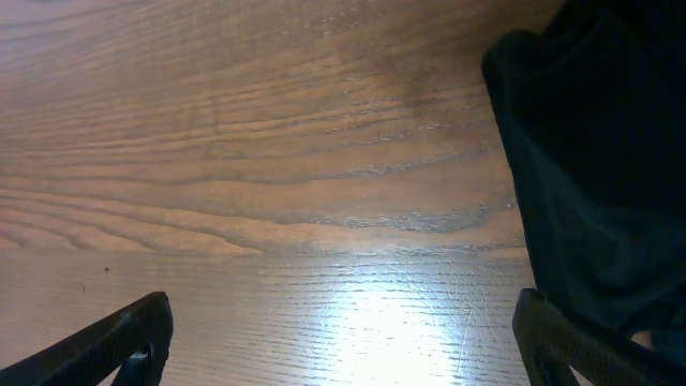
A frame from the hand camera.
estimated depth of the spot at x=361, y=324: 21.2 cm
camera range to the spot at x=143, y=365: 8.3 cm
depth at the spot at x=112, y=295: 29.6 cm
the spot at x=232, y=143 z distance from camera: 23.8 cm
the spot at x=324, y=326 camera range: 22.2 cm
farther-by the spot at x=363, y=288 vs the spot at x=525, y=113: 5.1 cm
